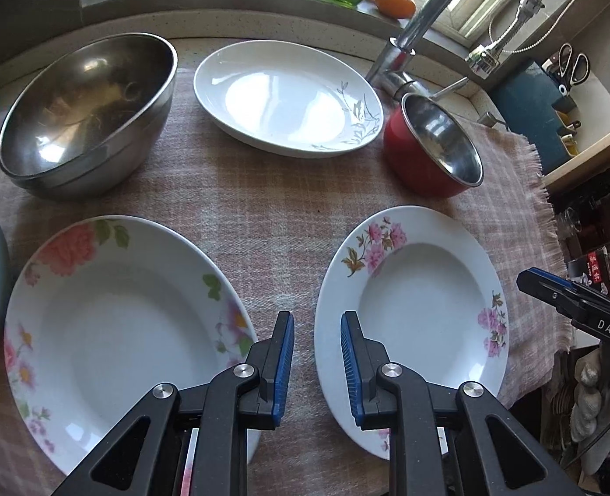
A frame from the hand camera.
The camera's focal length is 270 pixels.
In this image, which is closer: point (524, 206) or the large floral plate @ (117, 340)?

large floral plate @ (117, 340)

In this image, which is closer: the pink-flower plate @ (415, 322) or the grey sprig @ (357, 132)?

pink-flower plate

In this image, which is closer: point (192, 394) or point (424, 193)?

point (192, 394)

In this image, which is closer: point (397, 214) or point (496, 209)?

point (397, 214)

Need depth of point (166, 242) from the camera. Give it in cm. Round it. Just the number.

14

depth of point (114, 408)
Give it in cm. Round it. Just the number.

12

